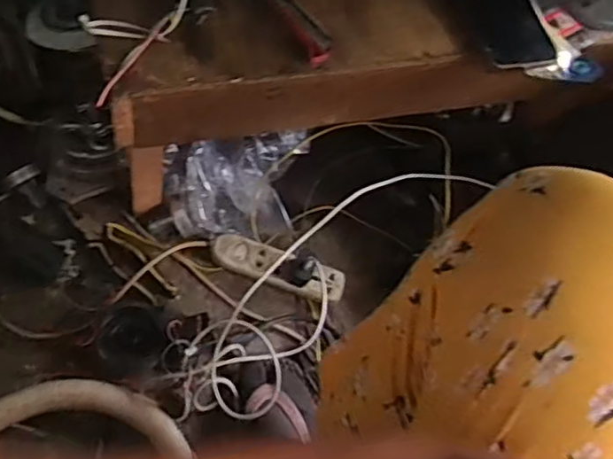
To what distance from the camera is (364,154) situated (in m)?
0.867

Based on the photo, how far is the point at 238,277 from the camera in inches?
33.34

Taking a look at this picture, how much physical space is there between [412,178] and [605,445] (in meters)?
0.474

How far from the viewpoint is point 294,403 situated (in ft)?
2.470

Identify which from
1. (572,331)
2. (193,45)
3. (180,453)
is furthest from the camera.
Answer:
(180,453)

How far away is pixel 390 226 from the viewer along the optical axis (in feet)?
2.908

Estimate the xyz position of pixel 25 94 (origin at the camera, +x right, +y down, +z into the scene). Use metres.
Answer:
(-0.409, -0.195, 0.823)

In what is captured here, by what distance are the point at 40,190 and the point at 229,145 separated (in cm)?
27.2

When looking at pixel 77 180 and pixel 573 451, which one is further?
pixel 77 180

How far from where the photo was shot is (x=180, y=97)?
0.579 metres

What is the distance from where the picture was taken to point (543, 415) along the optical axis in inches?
16.62

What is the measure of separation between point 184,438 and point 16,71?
1.768 ft

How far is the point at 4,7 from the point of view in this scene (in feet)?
2.623

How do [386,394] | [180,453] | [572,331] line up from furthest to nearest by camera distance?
1. [180,453]
2. [386,394]
3. [572,331]

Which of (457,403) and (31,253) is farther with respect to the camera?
(31,253)

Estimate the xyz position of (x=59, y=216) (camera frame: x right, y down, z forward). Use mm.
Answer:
(-344, -17, 816)

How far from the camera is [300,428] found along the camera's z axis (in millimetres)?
738

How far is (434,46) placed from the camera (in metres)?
0.649

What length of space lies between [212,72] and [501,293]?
1.066ft

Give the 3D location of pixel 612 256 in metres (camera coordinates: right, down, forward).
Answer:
(0.183, 0.012, 0.422)

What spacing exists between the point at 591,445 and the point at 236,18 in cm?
46.9

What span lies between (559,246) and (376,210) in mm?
469
